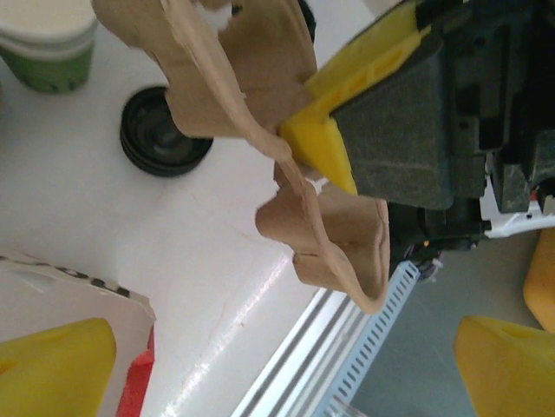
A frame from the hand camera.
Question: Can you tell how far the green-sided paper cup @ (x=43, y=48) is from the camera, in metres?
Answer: approx. 0.24 m

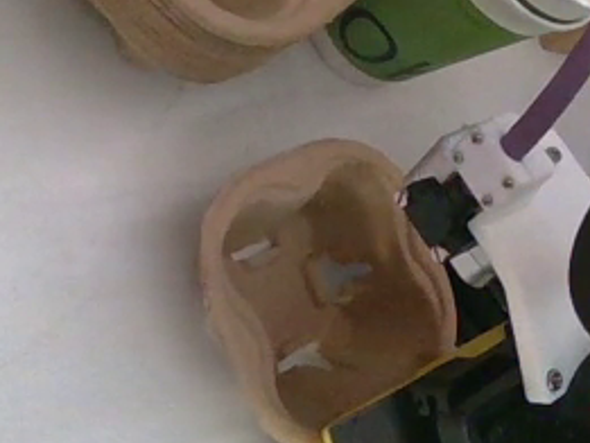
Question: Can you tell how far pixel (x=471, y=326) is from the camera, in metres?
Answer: approx. 0.35 m

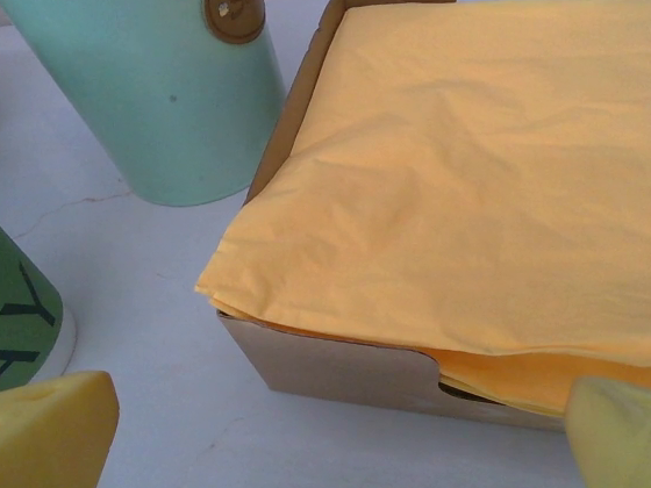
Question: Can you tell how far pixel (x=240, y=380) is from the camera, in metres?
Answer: approx. 0.18 m

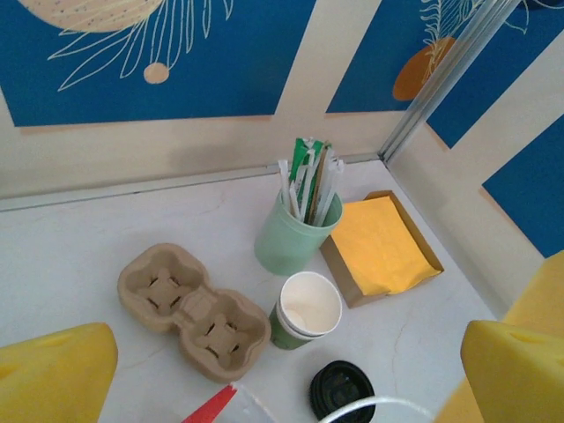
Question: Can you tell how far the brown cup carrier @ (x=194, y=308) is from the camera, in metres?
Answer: approx. 0.46 m

